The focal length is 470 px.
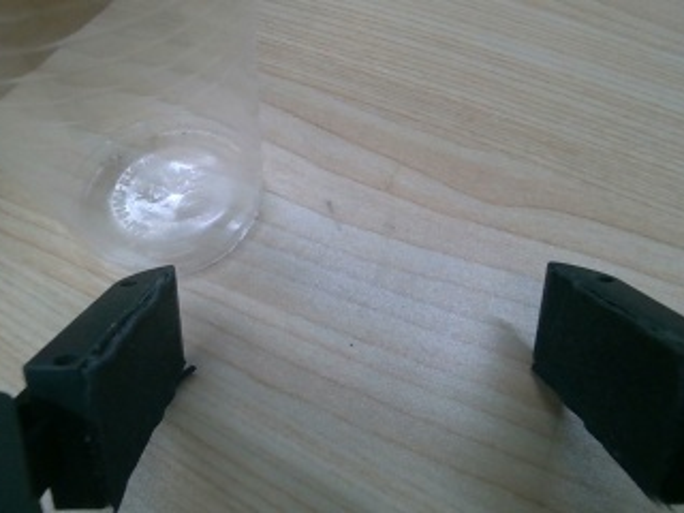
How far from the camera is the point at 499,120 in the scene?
14.0 cm

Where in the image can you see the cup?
[169, 201]

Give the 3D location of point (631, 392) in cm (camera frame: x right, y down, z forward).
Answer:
(4.2, 2.0, 6.9)

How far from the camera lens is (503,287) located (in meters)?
0.113

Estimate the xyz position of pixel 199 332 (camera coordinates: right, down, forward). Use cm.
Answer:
(-3.2, 1.7, 10.4)

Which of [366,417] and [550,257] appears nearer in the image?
[366,417]

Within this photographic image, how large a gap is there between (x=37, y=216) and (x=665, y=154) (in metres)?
0.173

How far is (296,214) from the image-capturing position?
12.1 centimetres

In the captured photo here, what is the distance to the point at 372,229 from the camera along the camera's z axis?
0.119m

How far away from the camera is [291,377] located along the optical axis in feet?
0.328

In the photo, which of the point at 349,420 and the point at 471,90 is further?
the point at 471,90

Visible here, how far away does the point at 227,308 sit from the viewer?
107 millimetres

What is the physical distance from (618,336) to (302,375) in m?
0.059

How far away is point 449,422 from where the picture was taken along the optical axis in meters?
0.097

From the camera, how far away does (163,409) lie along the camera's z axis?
0.252 feet

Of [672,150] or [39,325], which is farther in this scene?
[672,150]

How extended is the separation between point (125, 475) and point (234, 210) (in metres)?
0.059

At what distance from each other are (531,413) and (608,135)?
0.087 m
